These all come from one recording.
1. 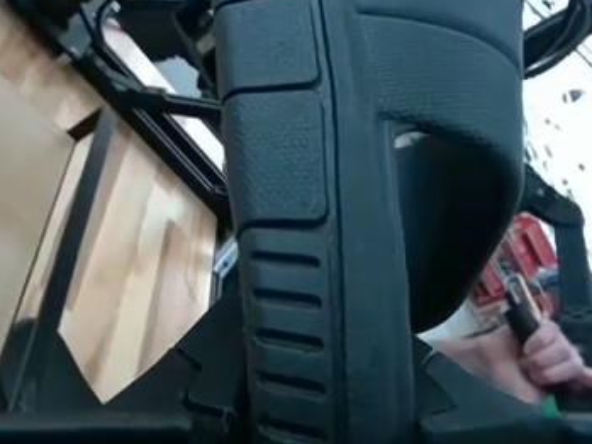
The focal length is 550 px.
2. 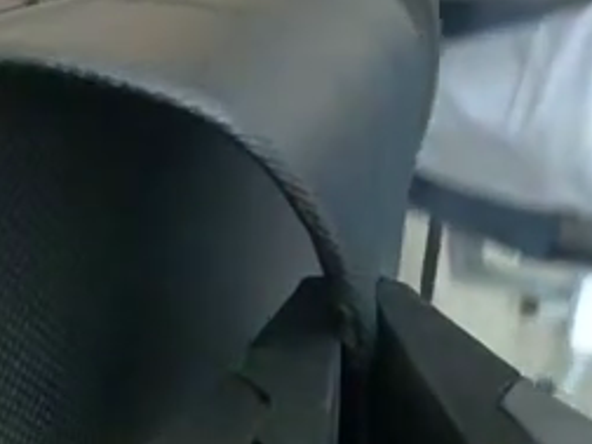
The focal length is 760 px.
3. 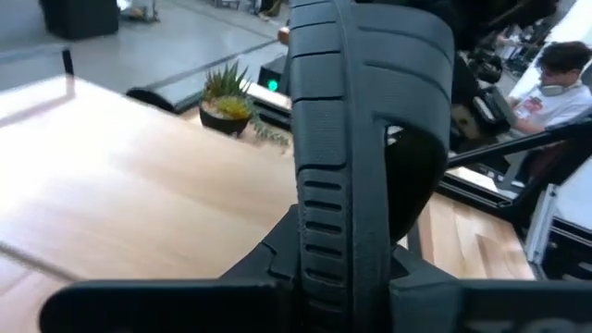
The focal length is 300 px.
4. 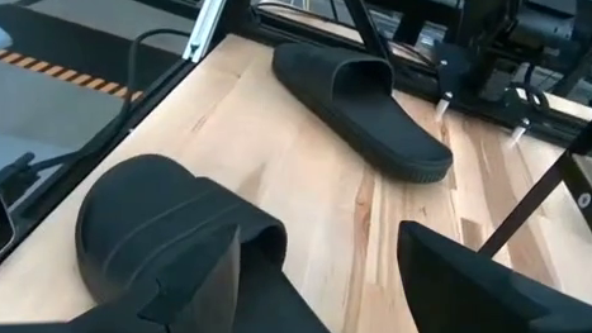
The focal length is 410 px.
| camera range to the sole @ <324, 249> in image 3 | 6.8 centimetres |
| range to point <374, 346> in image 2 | 8.9 centimetres |
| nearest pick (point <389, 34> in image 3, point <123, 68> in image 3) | Point <389, 34> in image 3 |
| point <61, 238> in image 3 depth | 18.7 centimetres |
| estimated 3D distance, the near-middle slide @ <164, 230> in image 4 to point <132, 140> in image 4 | 16.0 centimetres |
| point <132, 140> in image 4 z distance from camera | 35.8 centimetres |
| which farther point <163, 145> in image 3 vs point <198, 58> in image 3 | Point <198, 58> in image 3 |
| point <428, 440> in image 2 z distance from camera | 7.0 centimetres |
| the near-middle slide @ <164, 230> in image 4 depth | 22.7 centimetres |
